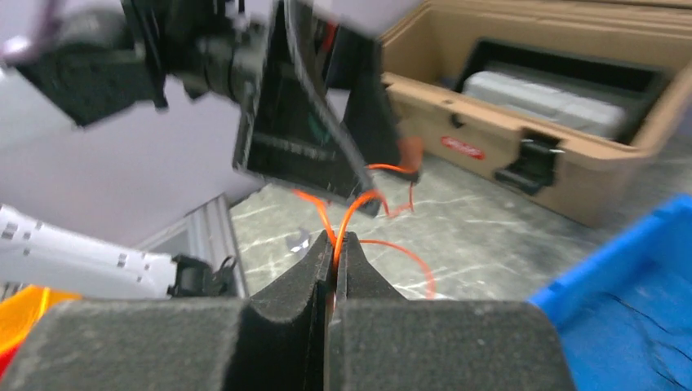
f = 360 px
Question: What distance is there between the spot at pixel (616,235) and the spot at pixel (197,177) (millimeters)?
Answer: 720 mm

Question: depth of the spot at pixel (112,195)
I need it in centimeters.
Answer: 66.7 cm

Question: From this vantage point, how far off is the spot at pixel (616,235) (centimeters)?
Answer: 46.5 cm

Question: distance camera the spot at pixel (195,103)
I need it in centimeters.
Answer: 62.1 cm

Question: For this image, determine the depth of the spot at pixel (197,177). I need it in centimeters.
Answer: 72.1 cm

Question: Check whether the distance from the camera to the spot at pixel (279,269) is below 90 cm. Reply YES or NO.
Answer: YES

